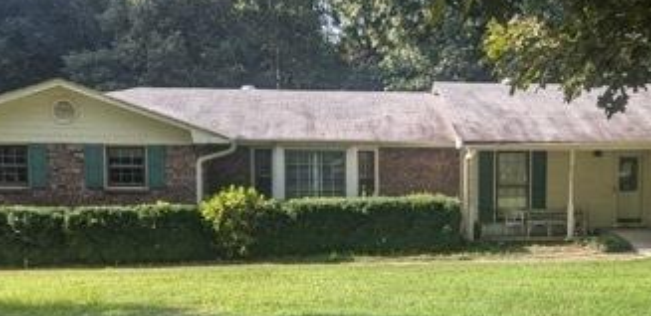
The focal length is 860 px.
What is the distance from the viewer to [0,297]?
1218cm

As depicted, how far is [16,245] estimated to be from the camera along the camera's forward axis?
16871 millimetres

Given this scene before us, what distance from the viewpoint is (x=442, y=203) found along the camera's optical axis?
17479 mm

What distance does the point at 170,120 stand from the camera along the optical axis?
18.7 meters

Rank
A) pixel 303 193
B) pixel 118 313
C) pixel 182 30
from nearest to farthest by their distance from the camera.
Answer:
pixel 118 313 → pixel 303 193 → pixel 182 30

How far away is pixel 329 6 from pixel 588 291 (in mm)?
28342

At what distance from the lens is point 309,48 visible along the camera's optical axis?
36.6 m

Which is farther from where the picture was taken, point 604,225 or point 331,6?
point 331,6

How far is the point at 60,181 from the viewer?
62.8 feet

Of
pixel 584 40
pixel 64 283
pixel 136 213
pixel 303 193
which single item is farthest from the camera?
pixel 303 193

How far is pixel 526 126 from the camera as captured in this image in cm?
1936

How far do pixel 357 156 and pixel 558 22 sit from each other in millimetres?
14346

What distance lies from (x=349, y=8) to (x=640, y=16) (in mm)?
29816

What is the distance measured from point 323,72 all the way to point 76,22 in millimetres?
10127

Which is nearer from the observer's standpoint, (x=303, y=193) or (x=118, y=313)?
(x=118, y=313)

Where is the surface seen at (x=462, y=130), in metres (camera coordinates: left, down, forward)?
(-3.06, -0.62, 18.85)

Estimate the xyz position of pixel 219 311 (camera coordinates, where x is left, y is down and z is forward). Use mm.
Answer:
(1220, 1804, 10433)

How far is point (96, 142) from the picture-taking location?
62.4 ft

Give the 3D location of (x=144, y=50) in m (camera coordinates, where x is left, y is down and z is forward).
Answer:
(6.85, -4.13, 33.78)

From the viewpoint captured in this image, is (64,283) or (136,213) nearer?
(64,283)

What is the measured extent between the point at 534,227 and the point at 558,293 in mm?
8701

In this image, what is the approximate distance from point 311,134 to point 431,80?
1305cm

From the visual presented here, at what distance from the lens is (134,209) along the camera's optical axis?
16904mm
